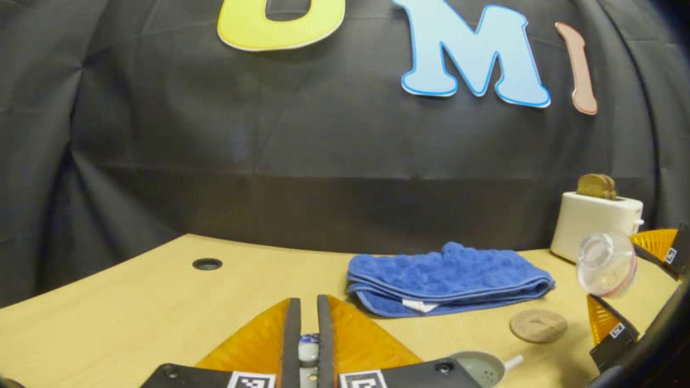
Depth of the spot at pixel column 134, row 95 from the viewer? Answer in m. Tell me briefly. The spot at pixel column 134, row 95 is at a depth of 0.461 metres.
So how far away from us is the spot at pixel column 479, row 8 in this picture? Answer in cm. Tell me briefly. The distance between the lens and the spot at pixel column 479, row 8 is 46.7 centimetres.
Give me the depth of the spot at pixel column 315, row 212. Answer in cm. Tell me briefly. The distance from the camera to the spot at pixel column 315, row 212 is 53.6 centimetres.
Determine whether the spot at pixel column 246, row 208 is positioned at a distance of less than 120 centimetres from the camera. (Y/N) Y
